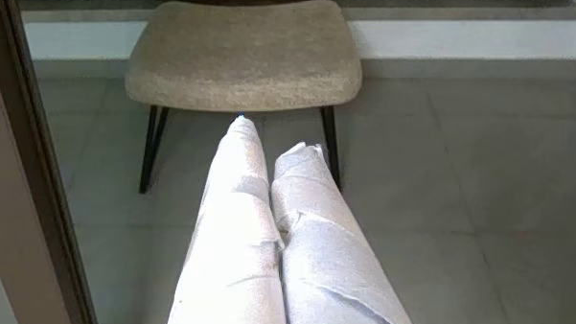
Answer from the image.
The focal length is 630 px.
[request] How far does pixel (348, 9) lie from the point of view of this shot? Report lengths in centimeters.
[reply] It's 220.0 centimeters away.
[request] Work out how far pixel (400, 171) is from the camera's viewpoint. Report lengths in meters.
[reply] 1.920 meters.
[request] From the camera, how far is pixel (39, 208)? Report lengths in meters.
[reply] I'd say 0.719 meters.
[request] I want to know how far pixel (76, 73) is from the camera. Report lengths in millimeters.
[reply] 2266 millimeters, roughly.
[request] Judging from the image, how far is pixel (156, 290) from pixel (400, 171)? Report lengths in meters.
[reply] Around 0.819 meters.
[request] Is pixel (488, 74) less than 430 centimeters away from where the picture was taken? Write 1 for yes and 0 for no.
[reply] 1
